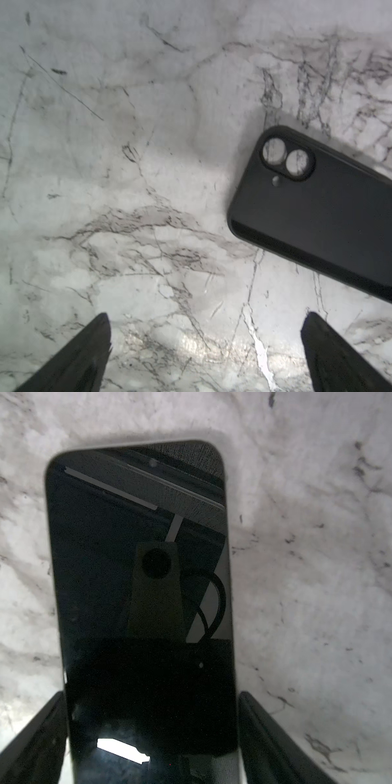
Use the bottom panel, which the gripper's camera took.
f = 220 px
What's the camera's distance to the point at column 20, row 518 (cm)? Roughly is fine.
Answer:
roughly 8 centimetres
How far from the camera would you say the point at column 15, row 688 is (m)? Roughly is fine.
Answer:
roughly 0.09 metres
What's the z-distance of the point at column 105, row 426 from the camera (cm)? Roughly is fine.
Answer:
roughly 9 centimetres
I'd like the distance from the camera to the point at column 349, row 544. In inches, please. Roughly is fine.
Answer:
roughly 4 inches
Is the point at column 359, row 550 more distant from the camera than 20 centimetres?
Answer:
no
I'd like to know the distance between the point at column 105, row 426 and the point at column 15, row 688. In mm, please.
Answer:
roughly 115 millimetres
